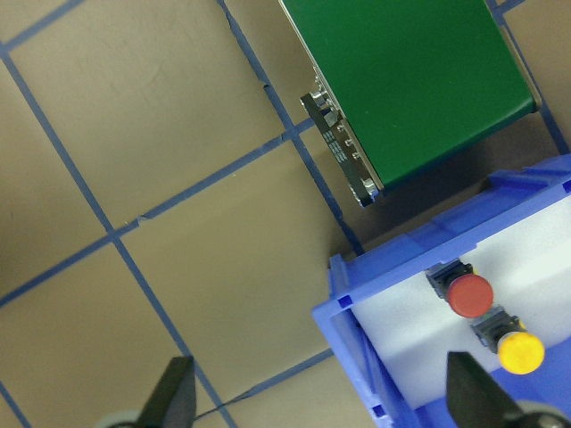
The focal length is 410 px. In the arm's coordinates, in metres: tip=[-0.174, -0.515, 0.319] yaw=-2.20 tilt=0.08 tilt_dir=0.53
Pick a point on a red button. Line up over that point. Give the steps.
Red button: at (470, 293)
Spot straight below the gripper: (318, 241)
Offset right in the picture: about 0.149 m
Offset up in the picture: about -0.045 m
Picture right, in the arm's axes = (cos(yaw), sin(yaw)) = (cos(-2.20), sin(-2.20)) = (-0.589, -0.808)
Picture up, in the arm's axes = (-sin(yaw), cos(yaw)) = (0.808, -0.589)
Move = offset right * picture right + offset up * picture up = 0.149 * (-0.589, -0.808) + (-0.045) * (0.808, -0.589) = (-0.124, -0.094) m
New position = tip + move = (-0.174, -0.515) + (-0.124, -0.094) = (-0.298, -0.609) m
Distance to move = sqrt((-0.124)^2 + (-0.094)^2) = 0.156 m
Already lined up (within 0.02 m)? 0.156 >= 0.02, so no
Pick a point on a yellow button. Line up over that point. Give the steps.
Yellow button: at (520, 349)
Spot straight below the gripper: (318, 241)
Offset right in the picture: about 0.200 m
Offset up in the picture: about -0.103 m
Picture right, in the arm's axes = (cos(yaw), sin(yaw)) = (cos(-2.20), sin(-2.20)) = (-0.589, -0.808)
Picture up, in the arm's axes = (-sin(yaw), cos(yaw)) = (0.808, -0.589)
Move = offset right * picture right + offset up * picture up = 0.200 * (-0.589, -0.808) + (-0.103) * (0.808, -0.589) = (-0.201, -0.101) m
New position = tip + move = (-0.174, -0.515) + (-0.201, -0.101) = (-0.375, -0.616) m
Distance to move = sqrt((-0.201)^2 + (-0.101)^2) = 0.225 m
Already lined up (within 0.02 m)? 0.225 >= 0.02, so no
